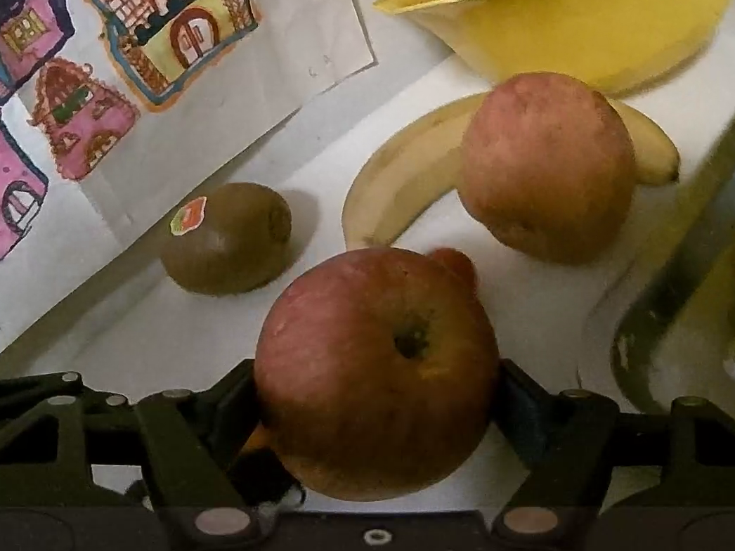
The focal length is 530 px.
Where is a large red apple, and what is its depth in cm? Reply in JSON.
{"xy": [377, 347], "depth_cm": 10.8}
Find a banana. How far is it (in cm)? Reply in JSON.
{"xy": [416, 166], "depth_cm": 22.5}
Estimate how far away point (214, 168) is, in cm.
27.7
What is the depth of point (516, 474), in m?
0.142
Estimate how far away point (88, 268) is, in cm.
24.6
